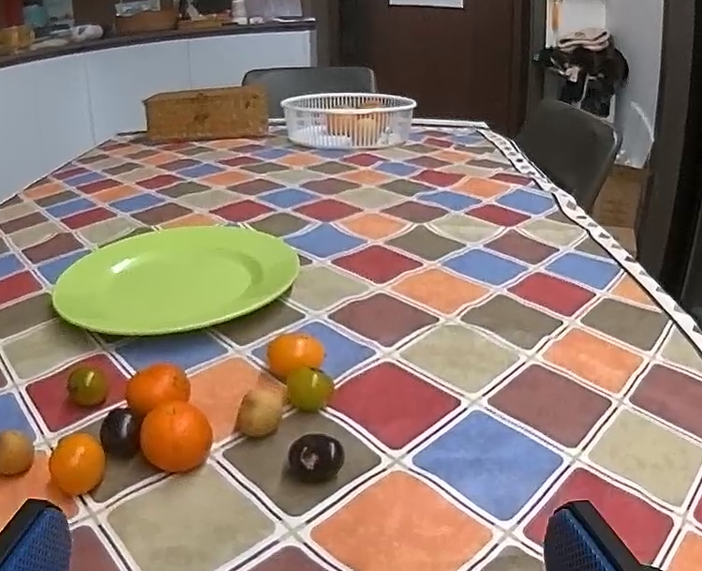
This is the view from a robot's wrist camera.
The offset in depth of the spot at pixel (449, 101) relative to the spot at pixel (568, 217) is 1.8 m.
The offset in depth of the spot at pixel (541, 85) relative to the spot at pixel (20, 40) is 0.4 m.
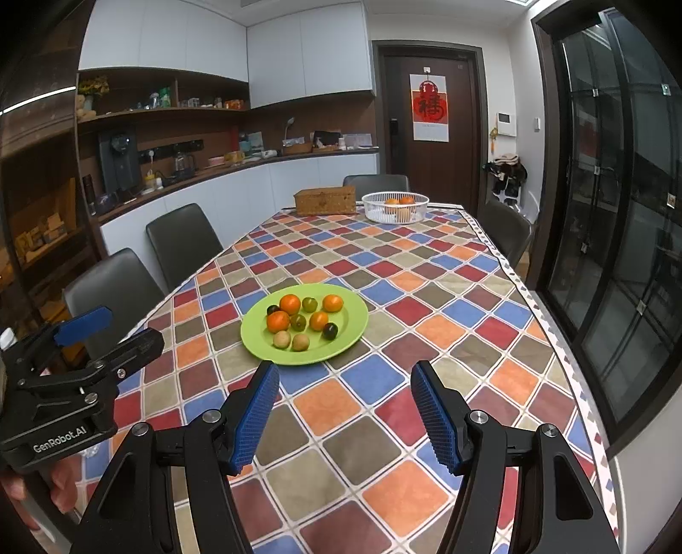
The offset in depth of the spot at pixel (131, 181) relative to the spot at pixel (133, 204) is 0.2 m.
The offset in depth of the spot at pixel (567, 333) relative to the spot at pixel (132, 246) is 0.4 m.
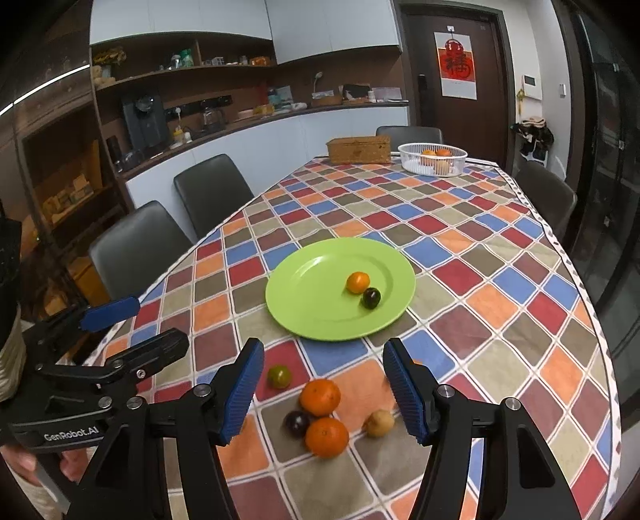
The offset in depth of the spot at pixel (521, 279) relative to the spot at pixel (392, 361) is 0.2 m.
